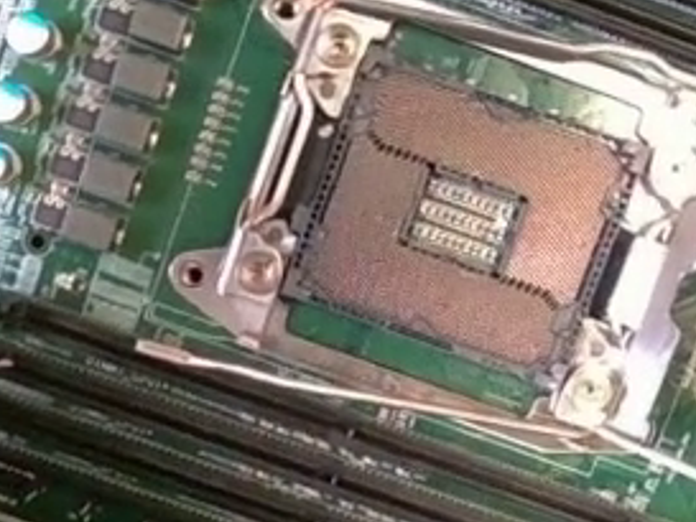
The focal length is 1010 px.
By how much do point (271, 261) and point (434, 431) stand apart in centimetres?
4.8

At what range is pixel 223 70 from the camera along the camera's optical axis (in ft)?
0.660

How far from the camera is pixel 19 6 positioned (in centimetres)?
20.0

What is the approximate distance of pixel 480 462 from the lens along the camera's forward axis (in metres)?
0.202

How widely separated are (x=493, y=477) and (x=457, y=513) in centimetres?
1.0

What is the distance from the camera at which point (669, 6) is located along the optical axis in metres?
0.204

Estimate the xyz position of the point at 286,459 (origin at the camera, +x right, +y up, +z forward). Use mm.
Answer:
(-12, -40, 197)

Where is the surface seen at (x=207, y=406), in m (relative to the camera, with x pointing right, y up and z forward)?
(-0.028, -0.029, 0.200)

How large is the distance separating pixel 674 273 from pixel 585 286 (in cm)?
1.7

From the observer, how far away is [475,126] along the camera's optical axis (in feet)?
0.660

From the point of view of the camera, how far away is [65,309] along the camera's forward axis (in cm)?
20.0

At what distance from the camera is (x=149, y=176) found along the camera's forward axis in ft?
0.659

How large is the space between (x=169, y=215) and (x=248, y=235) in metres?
0.018

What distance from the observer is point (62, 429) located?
7.69 inches

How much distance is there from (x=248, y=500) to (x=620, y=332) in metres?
0.081

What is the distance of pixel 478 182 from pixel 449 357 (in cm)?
3.5

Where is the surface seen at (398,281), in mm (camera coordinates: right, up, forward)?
(10, -4, 200)

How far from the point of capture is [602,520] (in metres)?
0.198
